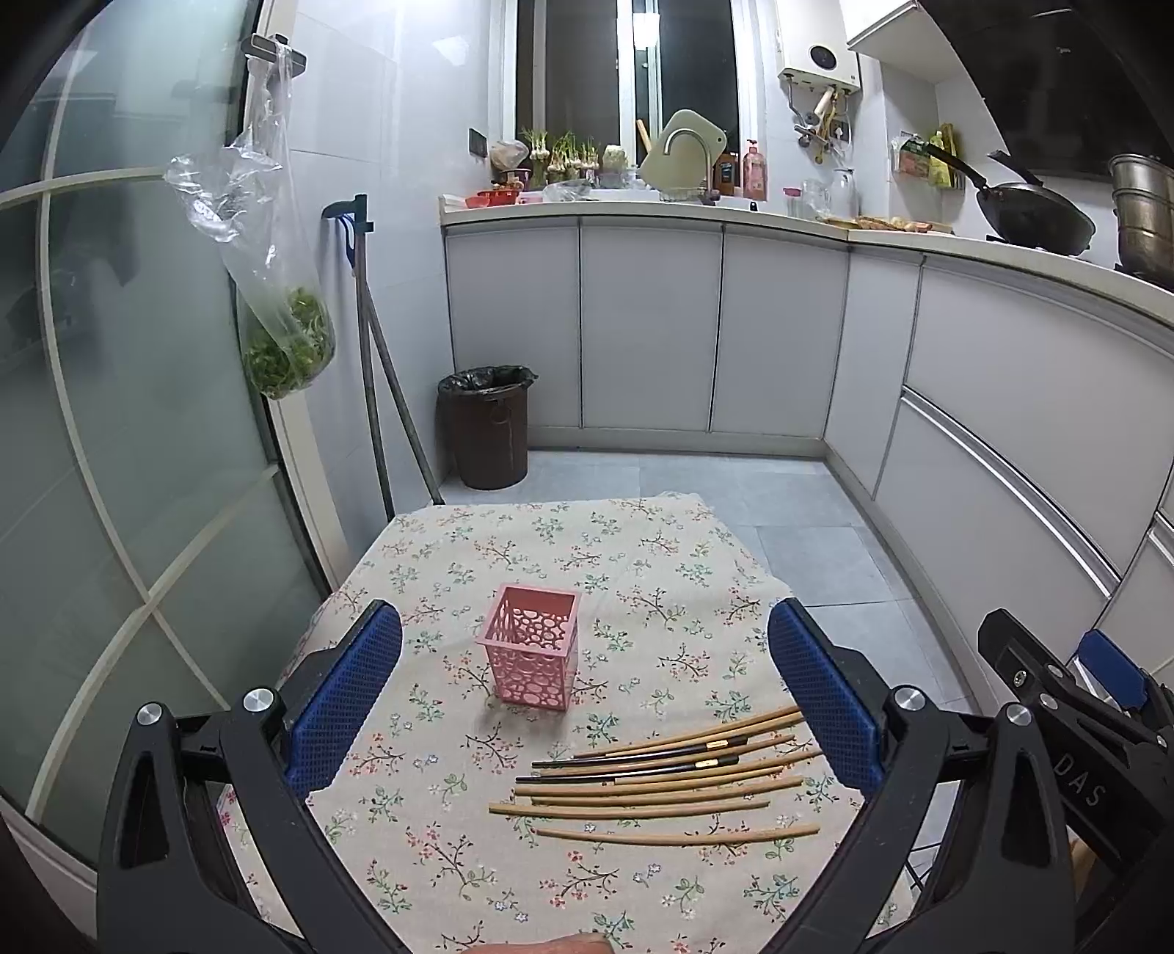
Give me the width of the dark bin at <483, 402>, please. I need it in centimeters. 23.2cm
